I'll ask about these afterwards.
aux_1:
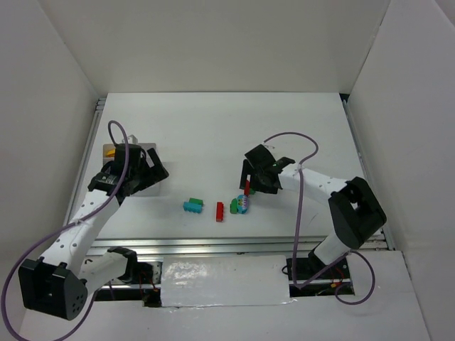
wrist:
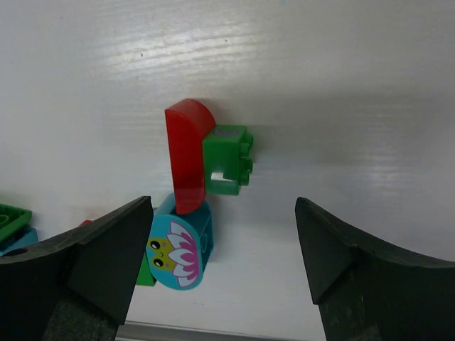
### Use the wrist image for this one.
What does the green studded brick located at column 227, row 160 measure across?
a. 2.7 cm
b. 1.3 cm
a

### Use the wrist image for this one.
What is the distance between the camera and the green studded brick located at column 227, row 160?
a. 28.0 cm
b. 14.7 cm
b

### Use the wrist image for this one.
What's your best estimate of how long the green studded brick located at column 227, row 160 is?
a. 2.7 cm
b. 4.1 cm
b

